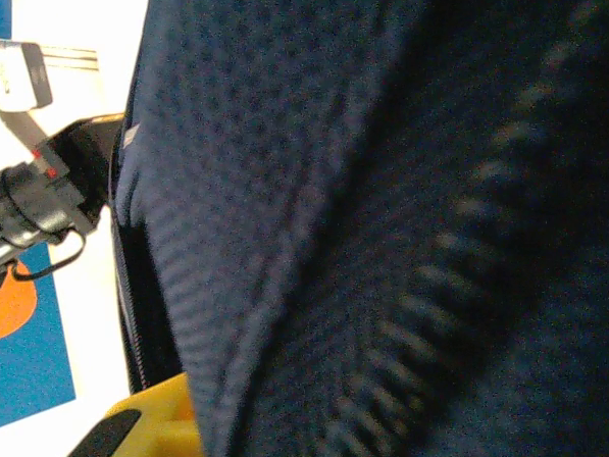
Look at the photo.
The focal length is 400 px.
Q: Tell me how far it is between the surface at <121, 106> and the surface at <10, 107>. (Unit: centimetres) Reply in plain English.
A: The distance separating the surface at <121, 106> and the surface at <10, 107> is roughly 45.5 centimeters.
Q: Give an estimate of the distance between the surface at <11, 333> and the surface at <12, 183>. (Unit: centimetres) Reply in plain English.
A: Between the surface at <11, 333> and the surface at <12, 183>, the distance is 55.8 centimeters.
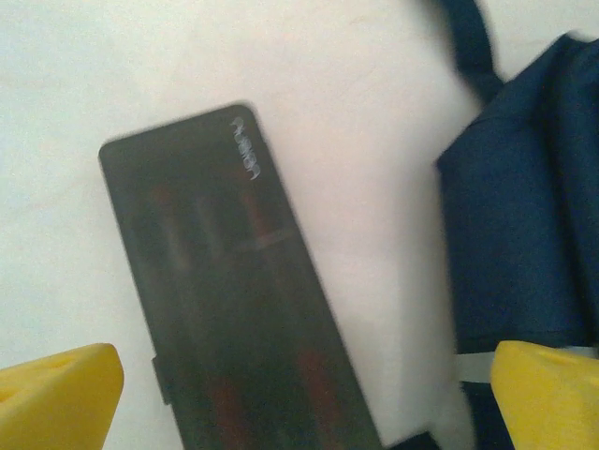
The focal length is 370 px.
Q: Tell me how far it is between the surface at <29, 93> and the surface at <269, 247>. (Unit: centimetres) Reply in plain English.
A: The distance separating the surface at <29, 93> and the surface at <269, 247> is roughly 14.1 centimeters.
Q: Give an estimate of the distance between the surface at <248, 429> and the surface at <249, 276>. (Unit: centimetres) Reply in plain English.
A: Between the surface at <248, 429> and the surface at <249, 276>, the distance is 5.6 centimeters.
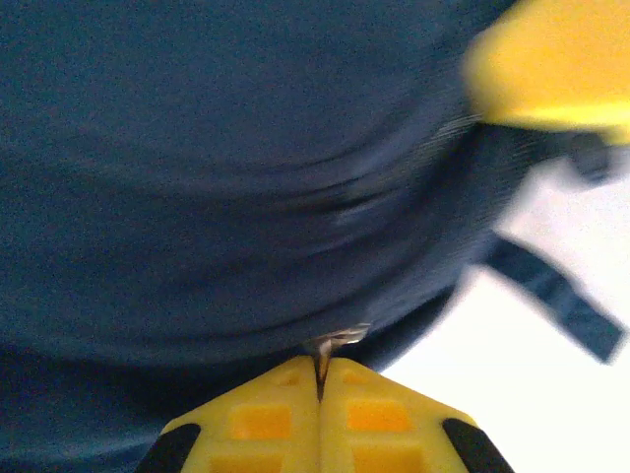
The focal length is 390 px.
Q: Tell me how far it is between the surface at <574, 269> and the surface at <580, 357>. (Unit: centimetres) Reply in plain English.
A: The distance separating the surface at <574, 269> and the surface at <580, 357> is roughly 5.1 centimeters.
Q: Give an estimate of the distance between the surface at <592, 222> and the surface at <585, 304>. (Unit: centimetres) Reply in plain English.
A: Between the surface at <592, 222> and the surface at <585, 304>, the distance is 4.8 centimeters.
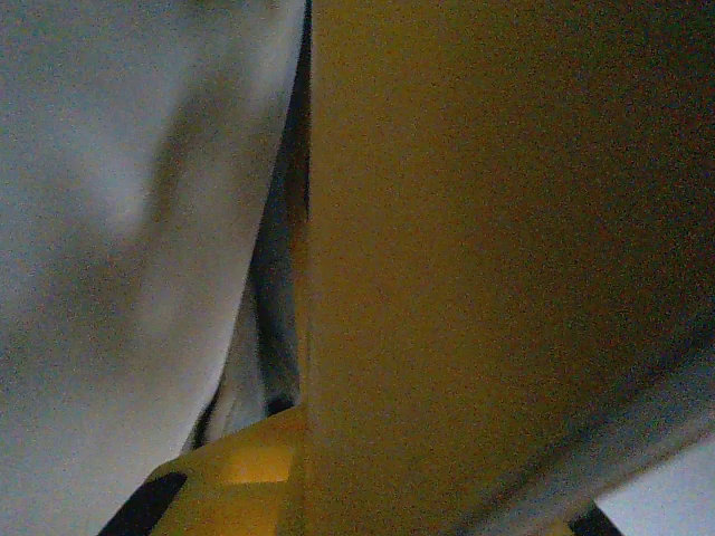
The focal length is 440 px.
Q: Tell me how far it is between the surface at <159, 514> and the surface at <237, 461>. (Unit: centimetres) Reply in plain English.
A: The distance separating the surface at <159, 514> and the surface at <237, 461> is roughly 1.4 centimeters.
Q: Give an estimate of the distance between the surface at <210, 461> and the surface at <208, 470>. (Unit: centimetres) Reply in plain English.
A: Between the surface at <210, 461> and the surface at <208, 470>, the distance is 0.2 centimeters.
